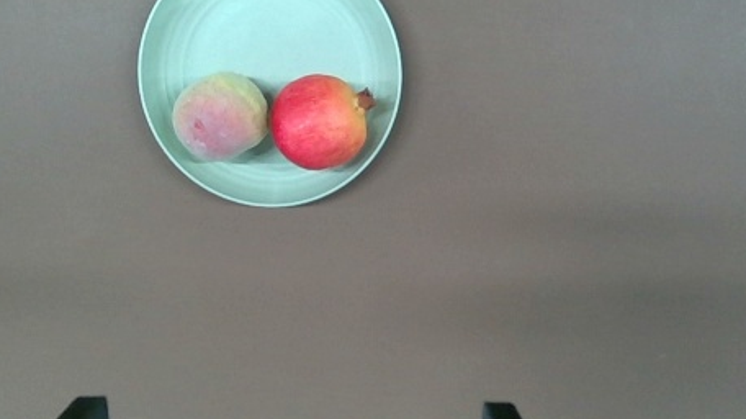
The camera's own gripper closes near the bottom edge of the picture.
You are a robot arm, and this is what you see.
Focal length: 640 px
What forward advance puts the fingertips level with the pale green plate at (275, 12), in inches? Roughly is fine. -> Approx. 16 in.
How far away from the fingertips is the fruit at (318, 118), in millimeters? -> Approx. 345 mm.
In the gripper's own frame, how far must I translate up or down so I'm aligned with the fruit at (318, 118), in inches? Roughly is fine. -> Up 3 in.
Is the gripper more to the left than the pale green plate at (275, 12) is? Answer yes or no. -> No.
